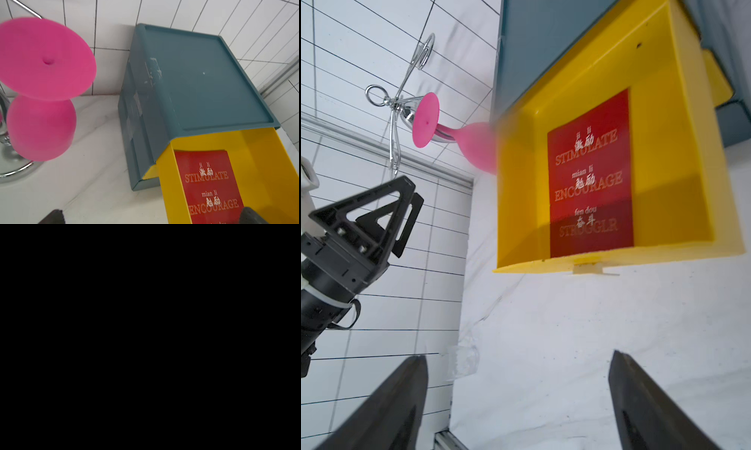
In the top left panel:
Forward distance along the tool axis, fingertips to the postcards at column 211, row 196?
Answer:
10.5 centimeters in the pointing direction.
Would you need to slide right to line up with the postcards at column 211, row 196?
Answer:
yes
